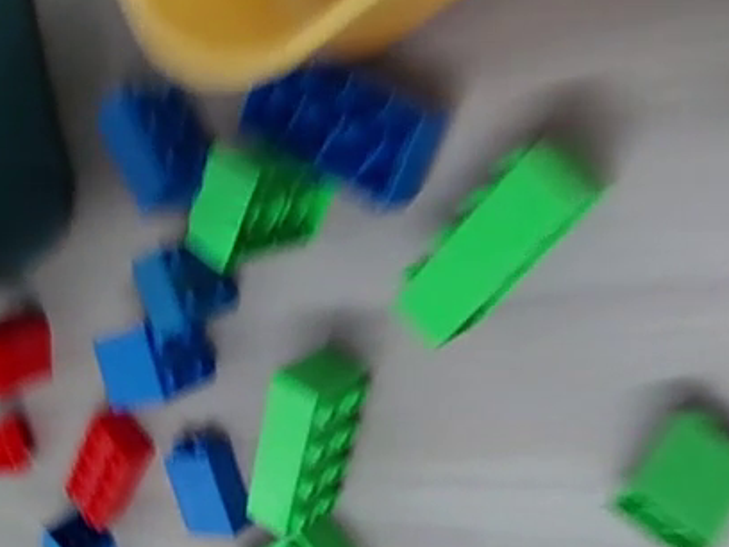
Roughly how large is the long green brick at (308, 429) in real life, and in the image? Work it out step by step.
True size ≈ 6.9 cm
Edge pixels: (284, 533), (327, 347)
Apparent size = √((327 − 284)² + (533 − 347)²) = 191 px
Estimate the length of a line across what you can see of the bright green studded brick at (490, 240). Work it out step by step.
True size ≈ 2.3 cm
Edge pixels: (462, 213), (525, 274)
Apparent size = √((525 − 462)² + (274 − 213)²) = 88 px
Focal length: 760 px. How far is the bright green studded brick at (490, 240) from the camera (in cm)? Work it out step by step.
Depth = focal length × true size ÷ apparent size = 760 × 2.3 ÷ 88 = 19.9 cm
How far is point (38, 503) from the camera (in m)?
0.422
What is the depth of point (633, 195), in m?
0.208
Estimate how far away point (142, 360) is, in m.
0.279
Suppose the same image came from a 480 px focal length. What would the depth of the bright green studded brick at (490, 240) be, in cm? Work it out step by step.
Depth = focal length × true size ÷ apparent size = 480 × 2.3 ÷ 88 = 12.5 cm
